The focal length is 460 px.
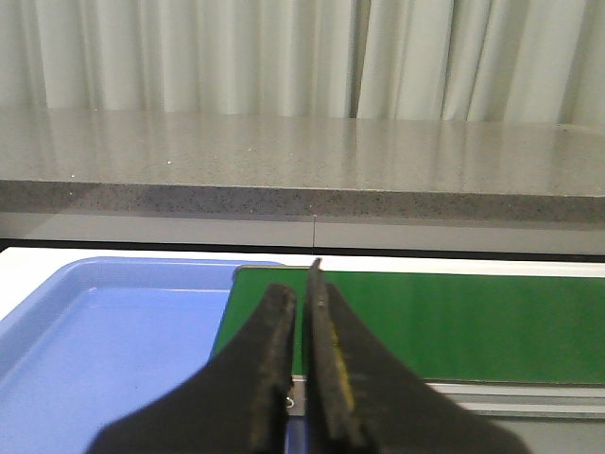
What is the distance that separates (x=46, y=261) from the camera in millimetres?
606

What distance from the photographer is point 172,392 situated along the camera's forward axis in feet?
0.225

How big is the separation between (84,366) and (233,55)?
2.815 ft

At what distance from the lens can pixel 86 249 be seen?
25.53 inches

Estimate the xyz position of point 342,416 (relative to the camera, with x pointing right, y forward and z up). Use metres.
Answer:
(0.006, 0.067, -0.030)

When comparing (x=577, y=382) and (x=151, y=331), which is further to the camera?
(x=151, y=331)

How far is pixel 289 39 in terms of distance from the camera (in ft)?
3.558

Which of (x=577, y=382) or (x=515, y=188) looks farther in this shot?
(x=515, y=188)

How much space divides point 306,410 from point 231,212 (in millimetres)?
544

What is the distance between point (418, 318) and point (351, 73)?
0.877 m

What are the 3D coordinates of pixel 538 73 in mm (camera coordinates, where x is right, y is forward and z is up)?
(571, 1136, 322)

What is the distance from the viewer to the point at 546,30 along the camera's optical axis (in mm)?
1101

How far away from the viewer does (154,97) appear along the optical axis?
1196 mm

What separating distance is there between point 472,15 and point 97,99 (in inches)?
37.50

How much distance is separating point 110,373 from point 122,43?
3.098 feet

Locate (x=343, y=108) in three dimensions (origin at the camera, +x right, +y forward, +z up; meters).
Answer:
(0.101, 1.161, 0.244)

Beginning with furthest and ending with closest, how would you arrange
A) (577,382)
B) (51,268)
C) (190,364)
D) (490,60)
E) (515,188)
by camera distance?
(490,60)
(515,188)
(51,268)
(190,364)
(577,382)

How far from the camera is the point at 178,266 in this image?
0.540 m

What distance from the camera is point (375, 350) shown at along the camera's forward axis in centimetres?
8.3

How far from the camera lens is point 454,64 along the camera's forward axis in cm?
112.9

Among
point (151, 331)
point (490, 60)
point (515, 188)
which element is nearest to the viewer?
point (151, 331)

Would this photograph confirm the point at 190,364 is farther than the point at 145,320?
No

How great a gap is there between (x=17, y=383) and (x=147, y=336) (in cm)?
11.2
